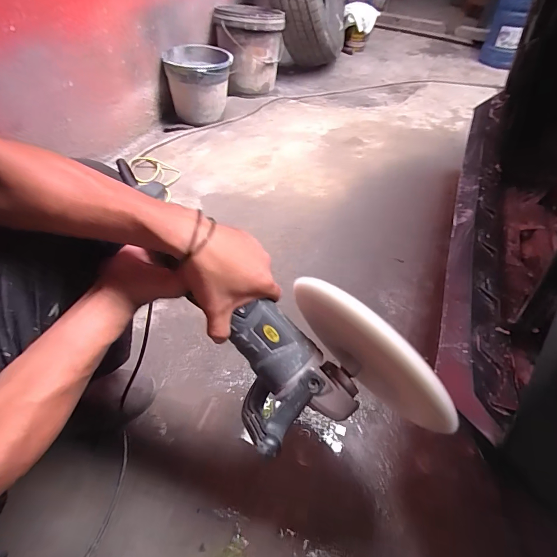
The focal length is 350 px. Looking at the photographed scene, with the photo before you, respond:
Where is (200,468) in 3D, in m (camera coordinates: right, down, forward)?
(-0.140, 0.339, 0.629)

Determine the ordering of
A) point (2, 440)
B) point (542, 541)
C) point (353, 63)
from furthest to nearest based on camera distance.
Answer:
point (353, 63) → point (542, 541) → point (2, 440)

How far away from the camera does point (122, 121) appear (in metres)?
1.310

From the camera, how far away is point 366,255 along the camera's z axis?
103.8 centimetres

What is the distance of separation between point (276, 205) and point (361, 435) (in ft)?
2.449

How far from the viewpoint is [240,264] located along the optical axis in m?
0.383

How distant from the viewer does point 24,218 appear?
361mm

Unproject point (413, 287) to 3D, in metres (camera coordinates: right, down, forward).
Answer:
(0.373, 0.025, 0.969)

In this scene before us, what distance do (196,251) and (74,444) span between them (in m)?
0.536

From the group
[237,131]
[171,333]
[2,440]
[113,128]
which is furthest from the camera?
[237,131]

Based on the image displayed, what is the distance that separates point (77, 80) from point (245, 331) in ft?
3.647

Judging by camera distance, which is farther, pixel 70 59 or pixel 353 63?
pixel 353 63

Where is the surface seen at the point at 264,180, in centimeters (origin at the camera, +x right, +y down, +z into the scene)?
(-4.9, -34.9, 124.7)

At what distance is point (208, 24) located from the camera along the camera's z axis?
1584 millimetres

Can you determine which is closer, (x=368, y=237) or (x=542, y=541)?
(x=542, y=541)

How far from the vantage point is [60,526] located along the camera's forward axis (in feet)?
1.869

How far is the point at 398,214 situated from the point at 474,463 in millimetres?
738

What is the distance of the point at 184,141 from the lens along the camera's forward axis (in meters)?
1.432

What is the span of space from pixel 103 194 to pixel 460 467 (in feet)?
2.404

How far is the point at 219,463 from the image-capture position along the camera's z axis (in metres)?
0.638

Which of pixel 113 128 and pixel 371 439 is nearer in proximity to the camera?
pixel 371 439

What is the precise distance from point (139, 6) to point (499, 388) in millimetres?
1545

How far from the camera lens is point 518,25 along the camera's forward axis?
1.967 m
